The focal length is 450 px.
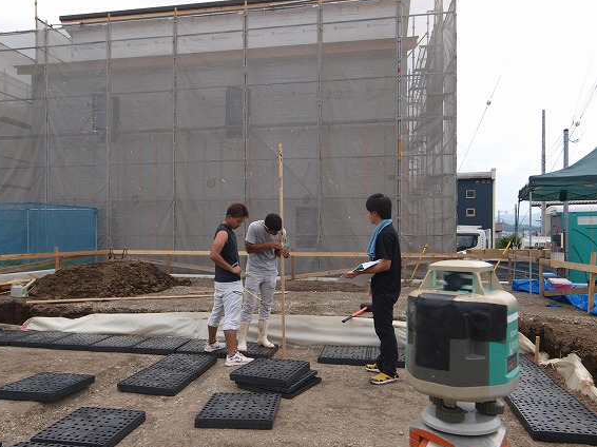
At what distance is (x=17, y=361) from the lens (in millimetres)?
5043

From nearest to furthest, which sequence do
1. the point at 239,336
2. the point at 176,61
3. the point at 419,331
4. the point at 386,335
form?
the point at 419,331 < the point at 386,335 < the point at 239,336 < the point at 176,61

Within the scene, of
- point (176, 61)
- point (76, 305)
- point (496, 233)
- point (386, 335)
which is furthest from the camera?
point (496, 233)

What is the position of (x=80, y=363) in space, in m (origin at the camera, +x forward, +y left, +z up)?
(4.96, 2.44, -1.57)

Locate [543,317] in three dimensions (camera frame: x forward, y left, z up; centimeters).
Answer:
(617, -333, -128)

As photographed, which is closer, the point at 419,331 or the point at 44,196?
the point at 419,331

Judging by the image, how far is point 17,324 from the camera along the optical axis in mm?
7446

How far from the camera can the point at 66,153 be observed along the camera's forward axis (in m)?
14.3

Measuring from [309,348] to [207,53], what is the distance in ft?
36.5

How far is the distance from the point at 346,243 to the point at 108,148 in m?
7.84

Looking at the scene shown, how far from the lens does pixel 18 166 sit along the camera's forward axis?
47.4 ft

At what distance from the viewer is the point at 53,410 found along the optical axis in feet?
12.1

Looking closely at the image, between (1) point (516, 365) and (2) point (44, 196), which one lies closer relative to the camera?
(1) point (516, 365)

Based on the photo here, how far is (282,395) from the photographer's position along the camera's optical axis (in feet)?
12.8

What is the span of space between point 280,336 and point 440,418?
4333mm

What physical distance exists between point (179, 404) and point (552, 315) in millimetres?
5555

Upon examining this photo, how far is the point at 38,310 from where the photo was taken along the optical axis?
7344mm

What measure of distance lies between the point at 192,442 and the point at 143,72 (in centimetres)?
1355

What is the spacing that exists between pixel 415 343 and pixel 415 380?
4.9 inches

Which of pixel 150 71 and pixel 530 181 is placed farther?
pixel 150 71

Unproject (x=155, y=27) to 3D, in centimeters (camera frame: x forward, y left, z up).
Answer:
(1436, 454, 620)

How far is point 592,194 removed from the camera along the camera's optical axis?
9.41m

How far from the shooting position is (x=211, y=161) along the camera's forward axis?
13.7m
